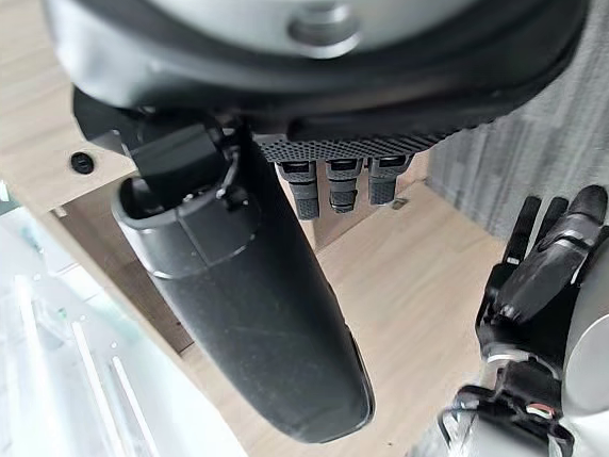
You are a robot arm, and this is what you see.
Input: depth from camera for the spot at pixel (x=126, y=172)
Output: Around 38.1 centimeters.
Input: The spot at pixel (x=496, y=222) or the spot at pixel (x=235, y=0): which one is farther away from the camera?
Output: The spot at pixel (x=496, y=222), it's more distant.
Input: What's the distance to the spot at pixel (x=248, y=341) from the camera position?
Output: Close to 6.4 centimeters.
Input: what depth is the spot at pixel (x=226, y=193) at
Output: That's 5.0 centimeters.
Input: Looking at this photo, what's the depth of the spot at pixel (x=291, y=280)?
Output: Estimated at 6.3 centimeters.
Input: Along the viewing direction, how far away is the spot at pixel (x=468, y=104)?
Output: I'd say 4.9 centimeters.
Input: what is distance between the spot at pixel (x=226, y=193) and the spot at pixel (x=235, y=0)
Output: It comes to 2.4 centimeters.
